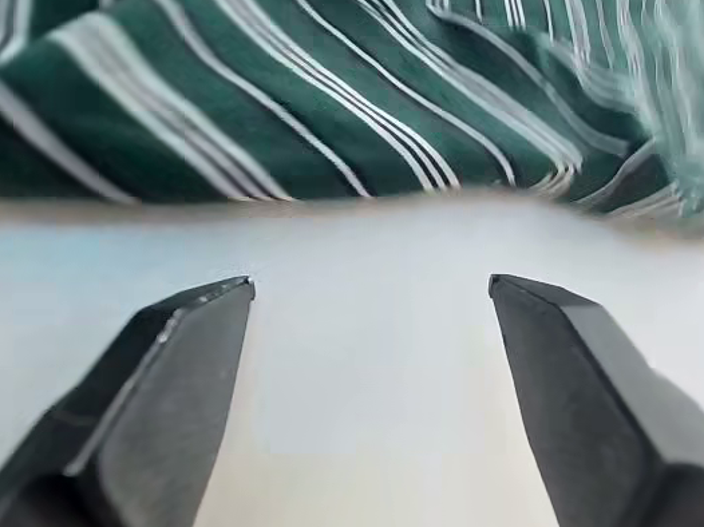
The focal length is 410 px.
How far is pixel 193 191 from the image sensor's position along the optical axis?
0.333ft

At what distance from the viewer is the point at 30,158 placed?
0.298 feet

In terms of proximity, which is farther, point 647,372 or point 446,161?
point 446,161

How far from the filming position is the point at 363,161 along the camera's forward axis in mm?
121

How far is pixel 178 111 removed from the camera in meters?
0.099

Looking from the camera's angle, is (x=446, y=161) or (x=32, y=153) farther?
(x=446, y=161)

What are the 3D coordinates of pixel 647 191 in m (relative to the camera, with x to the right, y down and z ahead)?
(0.132, -0.032, 0.181)

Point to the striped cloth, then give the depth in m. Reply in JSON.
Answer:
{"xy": [331, 88], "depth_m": 0.122}

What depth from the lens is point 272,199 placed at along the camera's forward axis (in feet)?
0.370

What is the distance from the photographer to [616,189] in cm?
17.9

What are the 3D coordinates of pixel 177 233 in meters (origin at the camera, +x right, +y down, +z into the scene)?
(-0.043, -0.007, 0.102)

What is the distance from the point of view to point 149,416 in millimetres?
60

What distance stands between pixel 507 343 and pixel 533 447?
0.023 meters

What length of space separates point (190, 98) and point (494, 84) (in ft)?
0.380

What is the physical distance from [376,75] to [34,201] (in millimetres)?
100

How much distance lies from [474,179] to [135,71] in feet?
0.358

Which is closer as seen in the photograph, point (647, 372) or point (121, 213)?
point (647, 372)

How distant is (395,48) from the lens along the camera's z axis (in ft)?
0.455
